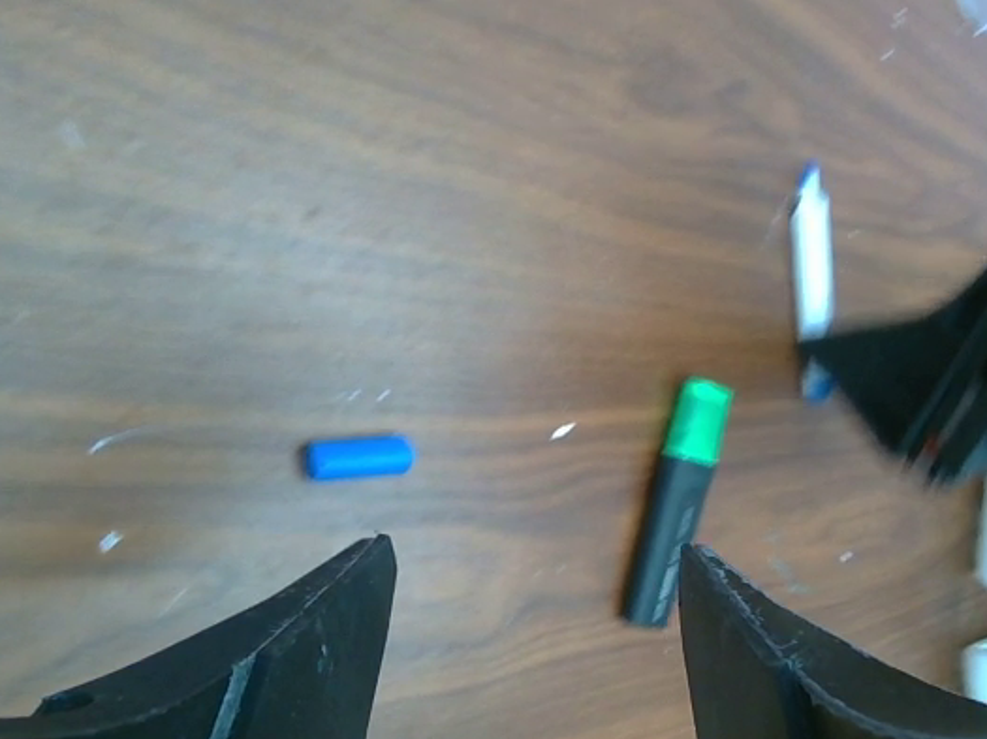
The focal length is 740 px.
Which gripper side, right or left, should face away from the green cap at column 702, row 408 for a sideways push, as the camera sees it?
1) left
2) right
1
From the camera's view, is the claim 'the blue cap at column 380, row 455 is not left of the green cap at column 702, row 408' mistaken?
1) no
2) yes
2
